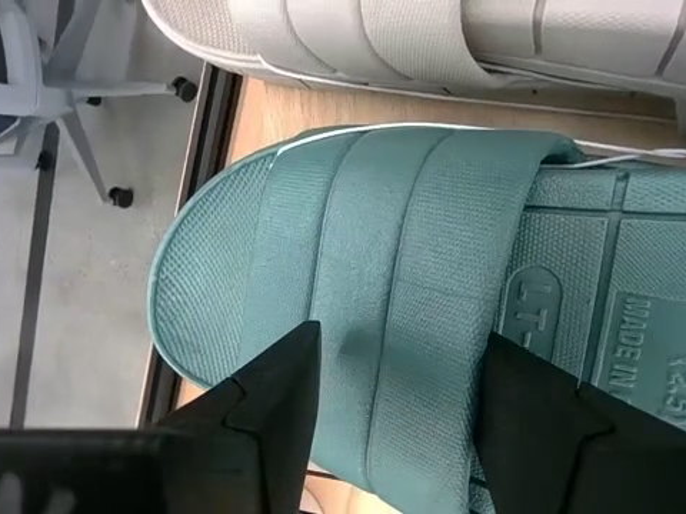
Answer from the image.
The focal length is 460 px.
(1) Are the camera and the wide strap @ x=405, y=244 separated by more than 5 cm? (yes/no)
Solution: Yes
